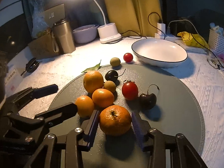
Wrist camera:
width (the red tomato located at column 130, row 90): 2.8 centimeters
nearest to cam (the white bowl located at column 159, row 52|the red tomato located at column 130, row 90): The red tomato
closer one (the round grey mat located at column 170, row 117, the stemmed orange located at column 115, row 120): The stemmed orange
